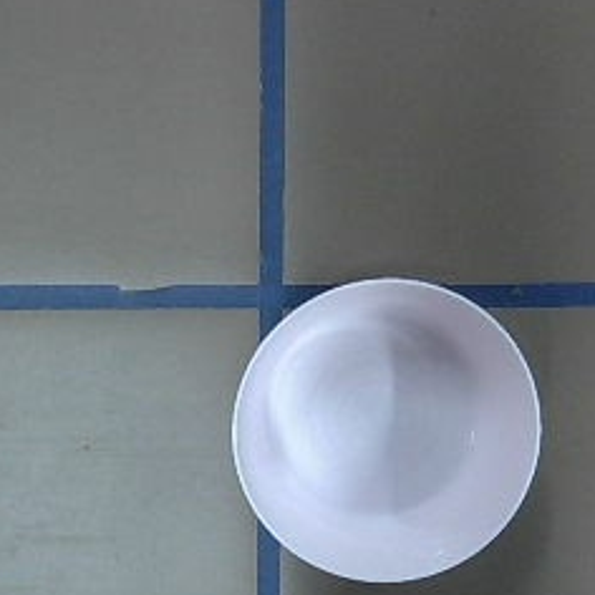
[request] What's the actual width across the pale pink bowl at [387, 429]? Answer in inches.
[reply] It measures about 5 inches.
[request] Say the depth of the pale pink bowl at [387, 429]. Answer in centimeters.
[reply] Its depth is about 49 centimeters.
